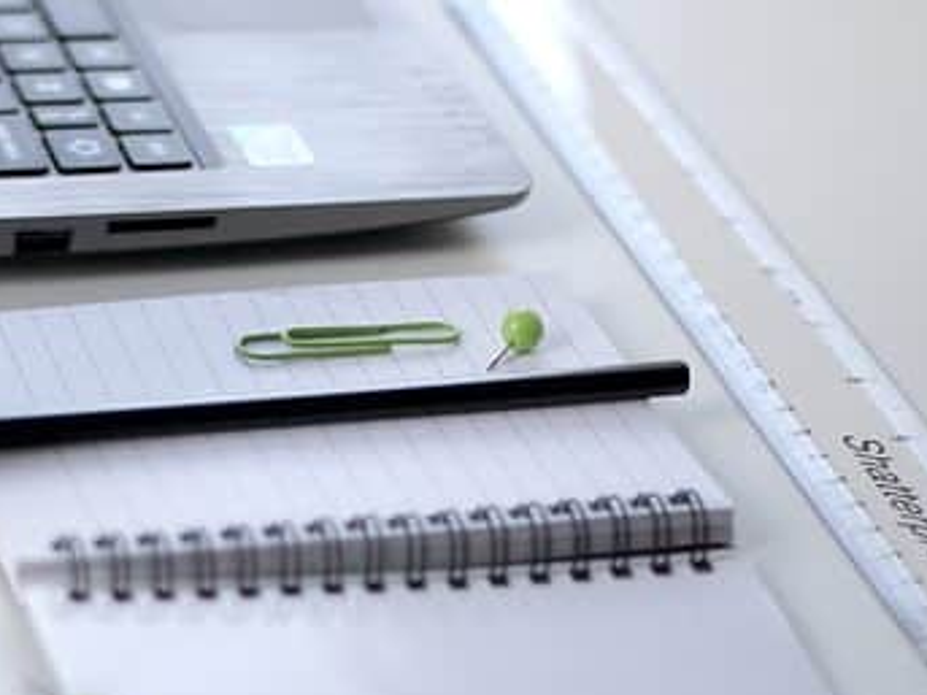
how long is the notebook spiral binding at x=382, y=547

0.126m.

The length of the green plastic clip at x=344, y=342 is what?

0.048m.

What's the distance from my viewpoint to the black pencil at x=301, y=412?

0.778m.

